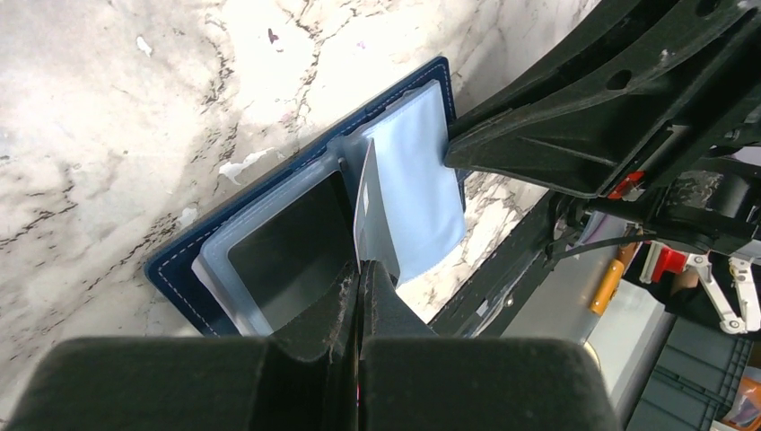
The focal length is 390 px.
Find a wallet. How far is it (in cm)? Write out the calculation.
Position in the image: (342, 215)
Opposite edges: (195, 327), (445, 152)
Apparent size = √((445 − 195)² + (327 − 152)²) = 305 px
Actual size ≈ 13.5 cm
Depth = focal length × actual size ÷ apparent size = 390 × 13.5 ÷ 305 = 17.3 cm
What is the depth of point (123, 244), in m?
0.115
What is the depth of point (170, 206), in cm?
12.2
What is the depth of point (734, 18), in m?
0.126
